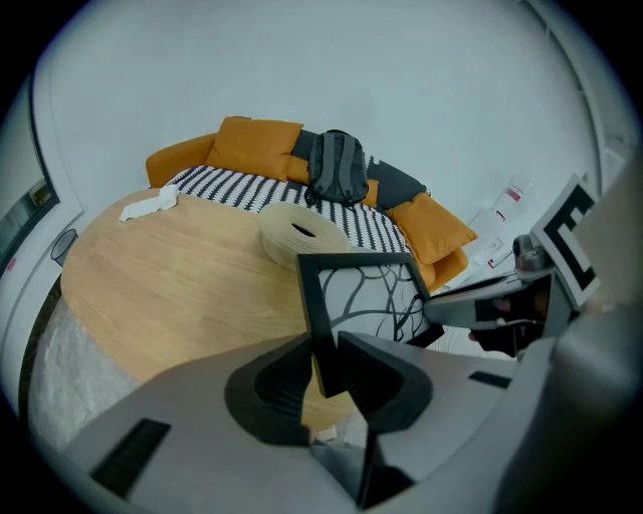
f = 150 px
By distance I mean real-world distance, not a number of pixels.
The Euclidean distance from the spot at pixel <363, 149> to the spot at pixel <192, 246> measures 108.5cm.
Relative to the camera, the spot at pixel <363, 149> sits at a depth of 87.2cm.
The spot at pixel <457, 202> has a depth from the camera of 99.4cm.
